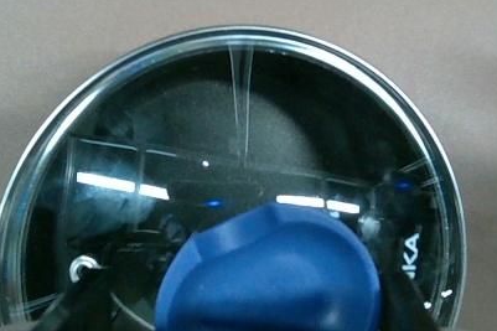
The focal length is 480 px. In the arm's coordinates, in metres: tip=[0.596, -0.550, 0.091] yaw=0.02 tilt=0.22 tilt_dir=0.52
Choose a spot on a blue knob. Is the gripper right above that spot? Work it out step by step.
Blue knob: at (268, 309)
Where the gripper would land: (248, 301)
Gap right in the image ≈ 0.000 m
Gap up in the image ≈ 0.010 m
Image right, in the arm's axes = (cos(yaw), sin(yaw)) = (cos(0.02), sin(0.02)) = (1.000, 0.020)
Image up, in the arm's axes = (-sin(yaw), cos(yaw)) = (-0.020, 1.000)
Move = gap right × image right + gap up × image up = 0.000 × (1.000, 0.020) + 0.010 × (-0.020, 1.000) = (0.000, 0.010) m
Goal = tip + move = (0.596, -0.550) + (0.000, 0.010) = (0.596, -0.540) m
Length of the move = √(0.000² + 0.010²) = 0.010 m
Lined up (within 0.02 m)? 0.010 < 0.02, so yes
